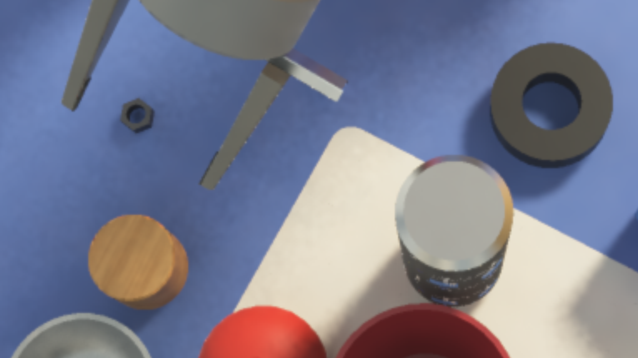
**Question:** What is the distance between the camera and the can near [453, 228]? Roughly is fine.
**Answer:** Roughly 611 mm.

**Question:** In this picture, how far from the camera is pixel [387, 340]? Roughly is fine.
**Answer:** Roughly 691 mm.

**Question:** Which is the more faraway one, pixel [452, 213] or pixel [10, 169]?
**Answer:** Pixel [10, 169].

